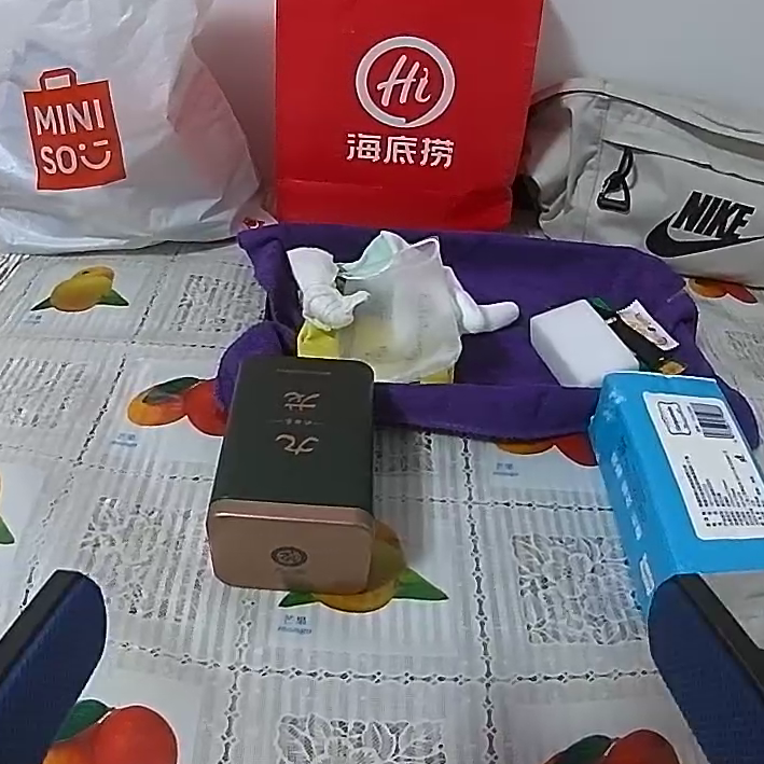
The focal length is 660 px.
Question: Would swinging the camera right bring the white Miniso bag seen at (x=109, y=96) closer to the middle of the image?
[A] no [B] yes
Answer: A

Question: If I push the blue tissue pack from its left side, will it move away from the centre or toward the centre of the photo?
[A] toward the centre [B] away from the centre
Answer: B

Question: To move the blue tissue pack away from the middle of the image, do I slide it left or right?
[A] left [B] right
Answer: B

